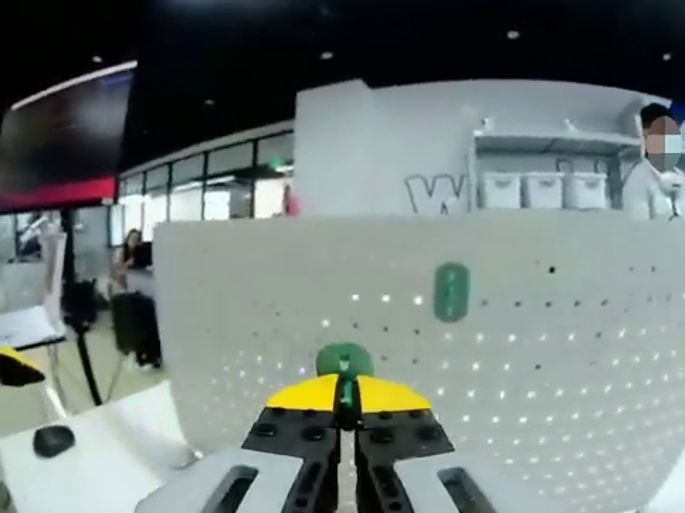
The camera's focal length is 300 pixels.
When you look at this photo, can you tell me which of the two, the white perforated mounting plate at [570, 354] or the point at [213, 306], is positioned farther away from the camera that took it? Answer in a sentence.
=> Between the white perforated mounting plate at [570, 354] and the point at [213, 306], the greater distance from the camera belongs to the point at [213, 306].
How far is the point at [220, 146] beyond the point at [335, 418] as seen from the camera? Answer in a sentence.
=> The additional distance from the camera to the point at [220, 146], beyond the point at [335, 418], is 418.1 centimeters.
Can you tell if the small green hook at [346, 362] is closer to the camera than the point at [560, 123]?
=> yes
Does the camera see the point at [169, 318] at a greater distance than the point at [481, 339]?
=> yes
I'd like the distance from the camera to the point at [553, 369]. Answer in a sentence.
=> The camera depth at the point at [553, 369] is 18.3 centimeters.
Give the 3D distance separating the white perforated mounting plate at [570, 354] and the small green hook at [346, 362]. Answer in a sentence.
=> The small green hook at [346, 362] lies at a distance from the white perforated mounting plate at [570, 354] of about 18.7 centimeters.
